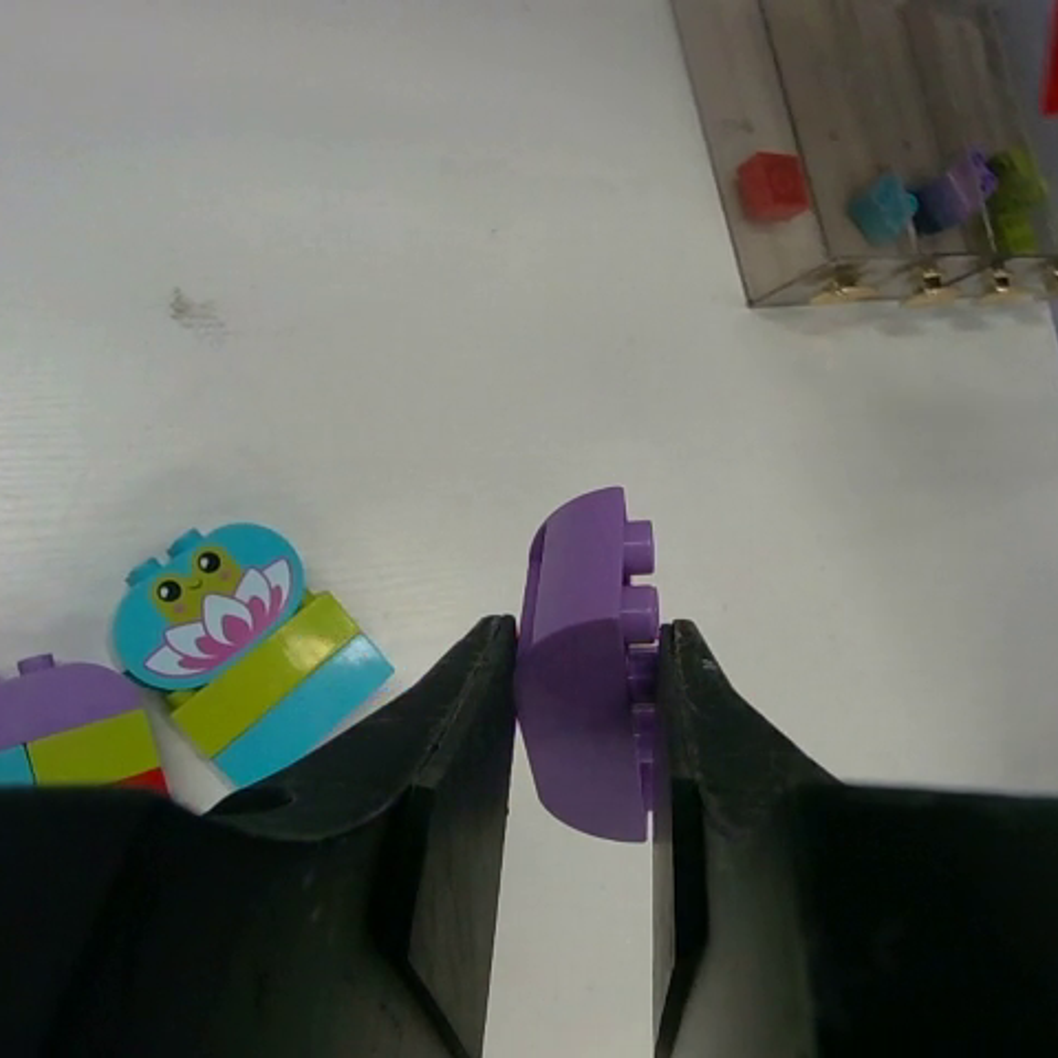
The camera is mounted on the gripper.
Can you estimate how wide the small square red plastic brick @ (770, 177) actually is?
33 mm
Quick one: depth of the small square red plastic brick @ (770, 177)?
467 mm
